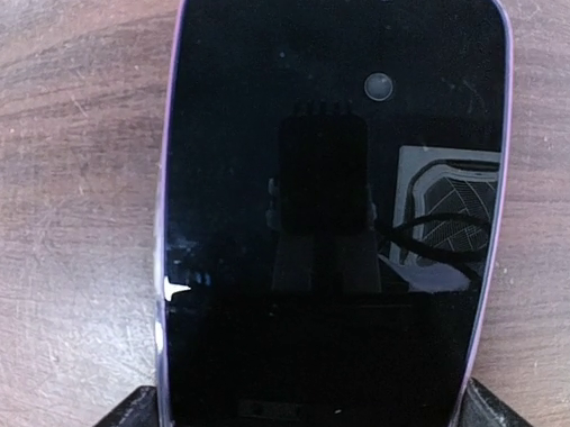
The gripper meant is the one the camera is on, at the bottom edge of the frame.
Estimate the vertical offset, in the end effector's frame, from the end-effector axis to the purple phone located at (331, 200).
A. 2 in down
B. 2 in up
B. 2 in up
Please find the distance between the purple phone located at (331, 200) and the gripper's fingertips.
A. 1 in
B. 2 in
B. 2 in
